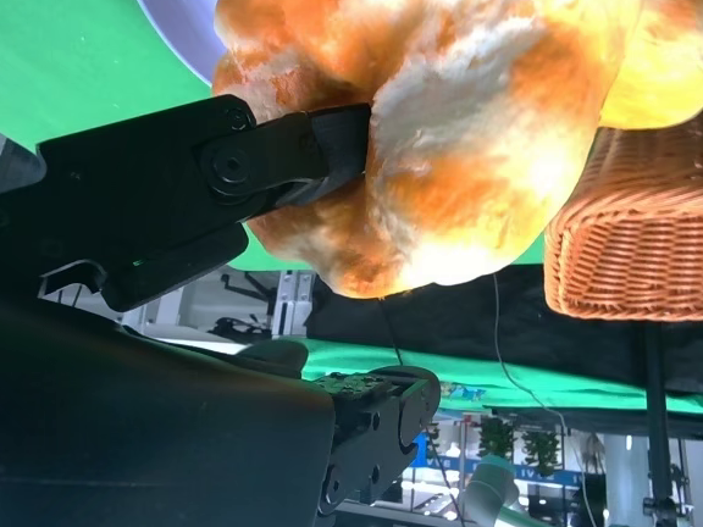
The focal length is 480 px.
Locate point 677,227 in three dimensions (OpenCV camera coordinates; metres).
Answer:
(0.239, -0.026, 0.344)

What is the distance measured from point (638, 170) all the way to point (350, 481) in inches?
7.91

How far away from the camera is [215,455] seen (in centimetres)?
6.3

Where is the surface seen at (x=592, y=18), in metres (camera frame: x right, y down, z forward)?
(0.037, -0.038, 0.073)

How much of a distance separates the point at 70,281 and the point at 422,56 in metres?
0.068

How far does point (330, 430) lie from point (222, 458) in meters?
0.021

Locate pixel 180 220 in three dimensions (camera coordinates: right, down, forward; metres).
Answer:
(-0.028, -0.007, 0.077)

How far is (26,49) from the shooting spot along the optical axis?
268 millimetres

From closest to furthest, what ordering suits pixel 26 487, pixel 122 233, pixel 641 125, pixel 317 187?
pixel 26 487 → pixel 122 233 → pixel 317 187 → pixel 641 125

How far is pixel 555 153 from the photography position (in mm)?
76

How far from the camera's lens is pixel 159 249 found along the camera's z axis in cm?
7.6

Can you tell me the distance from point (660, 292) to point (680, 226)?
5.0 centimetres

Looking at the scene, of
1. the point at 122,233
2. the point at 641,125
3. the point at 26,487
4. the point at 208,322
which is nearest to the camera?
the point at 26,487

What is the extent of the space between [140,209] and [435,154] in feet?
0.159

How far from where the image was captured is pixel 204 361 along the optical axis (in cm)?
6.6

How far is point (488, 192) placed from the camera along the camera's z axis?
0.078 metres

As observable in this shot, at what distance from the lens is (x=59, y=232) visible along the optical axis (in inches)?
2.64

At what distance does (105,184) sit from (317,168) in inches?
1.45

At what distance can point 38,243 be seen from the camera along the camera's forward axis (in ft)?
0.215

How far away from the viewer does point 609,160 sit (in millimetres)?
235

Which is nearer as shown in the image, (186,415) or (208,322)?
(186,415)

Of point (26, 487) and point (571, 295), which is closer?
point (26, 487)

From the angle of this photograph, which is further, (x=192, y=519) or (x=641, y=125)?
(x=641, y=125)
